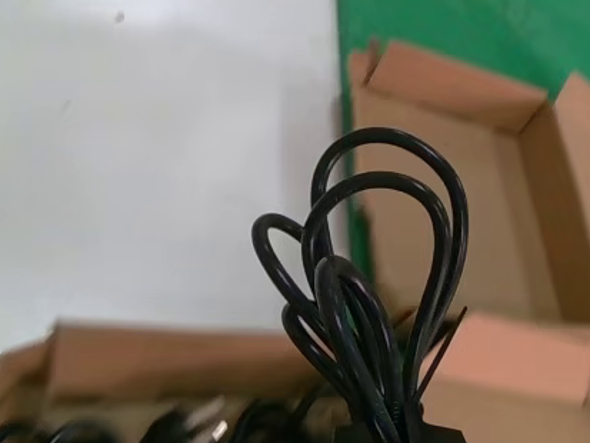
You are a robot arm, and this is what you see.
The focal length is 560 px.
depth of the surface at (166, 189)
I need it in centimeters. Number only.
40.4
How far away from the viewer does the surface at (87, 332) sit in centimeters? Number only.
28.3
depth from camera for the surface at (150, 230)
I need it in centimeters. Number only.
38.5
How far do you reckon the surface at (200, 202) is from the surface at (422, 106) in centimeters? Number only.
23.7
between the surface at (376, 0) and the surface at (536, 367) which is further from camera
surface at (376, 0)
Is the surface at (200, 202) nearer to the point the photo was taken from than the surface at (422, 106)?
Yes.
